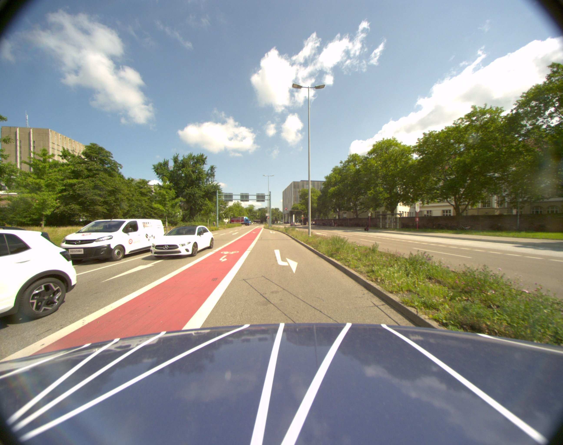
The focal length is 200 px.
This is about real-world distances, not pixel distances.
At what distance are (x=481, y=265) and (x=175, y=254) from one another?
1131cm

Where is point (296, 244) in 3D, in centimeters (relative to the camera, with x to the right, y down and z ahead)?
(96, 133, 1364)

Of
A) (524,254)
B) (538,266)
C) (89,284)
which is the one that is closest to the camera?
(89,284)

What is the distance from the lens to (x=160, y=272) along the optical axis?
6959 millimetres

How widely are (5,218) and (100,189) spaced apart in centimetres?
1036

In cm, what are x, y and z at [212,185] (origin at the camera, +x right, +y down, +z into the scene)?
(-1728, -970, 4900)

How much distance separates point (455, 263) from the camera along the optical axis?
692cm

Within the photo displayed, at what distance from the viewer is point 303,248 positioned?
11.6 m

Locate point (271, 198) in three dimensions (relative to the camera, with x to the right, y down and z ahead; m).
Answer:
(-2.40, -5.37, 41.35)

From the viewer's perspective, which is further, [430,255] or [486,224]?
[486,224]

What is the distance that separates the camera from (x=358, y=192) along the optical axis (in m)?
44.8

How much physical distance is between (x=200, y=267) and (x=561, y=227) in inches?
1516

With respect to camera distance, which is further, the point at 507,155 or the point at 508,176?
the point at 507,155

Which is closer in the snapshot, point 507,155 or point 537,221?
point 537,221

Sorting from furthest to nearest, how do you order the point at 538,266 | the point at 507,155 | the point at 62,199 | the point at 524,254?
the point at 507,155
the point at 62,199
the point at 524,254
the point at 538,266

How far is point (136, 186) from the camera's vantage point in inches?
1410

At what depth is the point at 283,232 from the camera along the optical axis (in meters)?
26.3

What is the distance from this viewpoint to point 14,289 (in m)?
2.98

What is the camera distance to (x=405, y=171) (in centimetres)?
3108

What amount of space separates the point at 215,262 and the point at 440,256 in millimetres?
9468

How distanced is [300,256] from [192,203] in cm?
4587

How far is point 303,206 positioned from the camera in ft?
252

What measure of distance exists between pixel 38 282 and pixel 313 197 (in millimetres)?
76505
